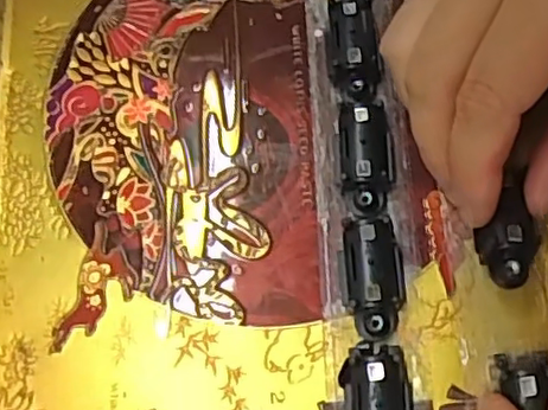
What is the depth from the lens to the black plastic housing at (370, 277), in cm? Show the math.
Edges: (370, 218), (378, 339)
Physical size across the view ≈ 3.6 cm
Apparent size = √((378 − 370)² + (339 − 218)²) = 121 px
Focal length ≈ 710 px
Depth = focal length × physical size / apparent size = 710 × 3.6 / 121 = 21.1 cm
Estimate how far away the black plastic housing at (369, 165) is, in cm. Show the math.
Edges: (361, 102), (370, 214)
Physical size across the view ≈ 3.5 cm
Apparent size = √((370 − 361)² + (214 − 102)²) = 112 px
Depth = focal length × physical size / apparent size = 710 × 3.5 / 112 = 22.2 cm
